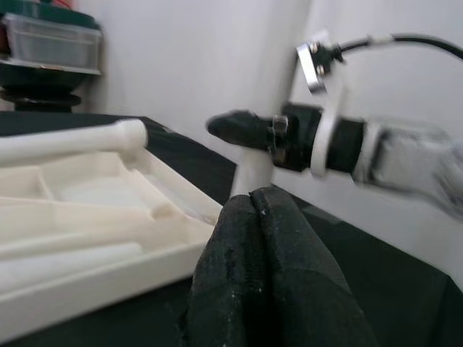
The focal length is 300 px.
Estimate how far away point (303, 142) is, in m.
0.261
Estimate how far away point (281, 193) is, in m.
0.089
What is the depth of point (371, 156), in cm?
24.4
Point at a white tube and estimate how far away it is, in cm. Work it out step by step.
Pixel: (255, 170)
Edge pixels: (236, 171), (271, 178)
Apparent size = sqrt((271 - 236)**2 + (178 - 171)**2) = 36 px
Real size ~ 3.7 cm
Distance from the camera = focal length * real size / apparent size = 300 * 3.7 / 36 = 30.8 cm
